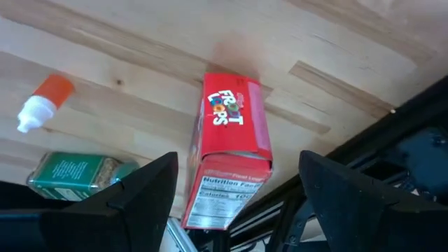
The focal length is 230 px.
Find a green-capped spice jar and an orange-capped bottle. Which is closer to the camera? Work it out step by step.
Green-capped spice jar: pixel (72, 175), depth ~ 24.3 cm
Orange-capped bottle: pixel (52, 94), depth ~ 16.6 cm
Compare the depths: 16.6 < 24.3
Answer: orange-capped bottle
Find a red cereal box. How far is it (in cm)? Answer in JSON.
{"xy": [231, 153], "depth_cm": 11.9}
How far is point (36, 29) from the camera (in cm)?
14.9
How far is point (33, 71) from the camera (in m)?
0.176
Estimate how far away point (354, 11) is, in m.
0.125
